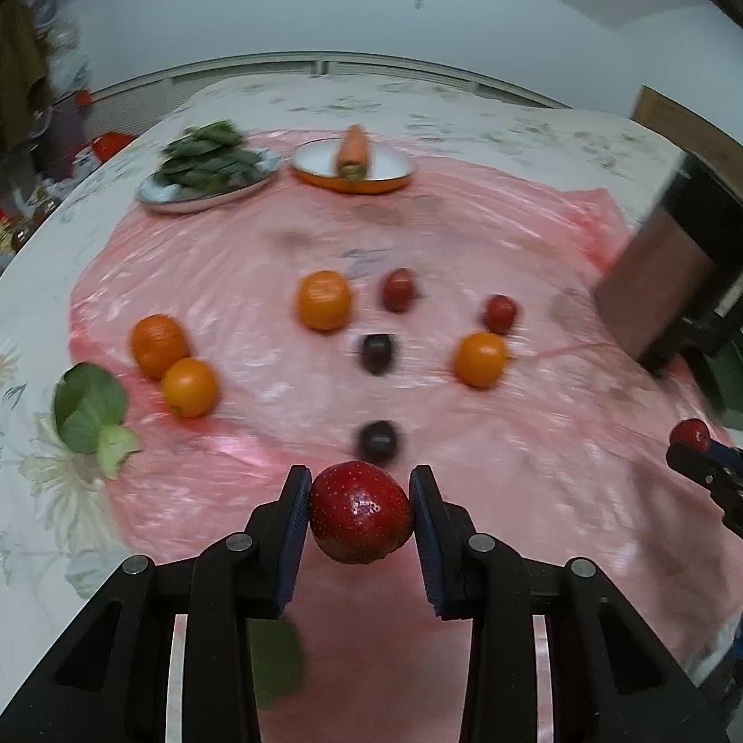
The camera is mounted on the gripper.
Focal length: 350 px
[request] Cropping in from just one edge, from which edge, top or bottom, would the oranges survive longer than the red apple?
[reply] bottom
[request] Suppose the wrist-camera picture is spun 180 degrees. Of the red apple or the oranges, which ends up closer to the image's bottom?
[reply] the oranges
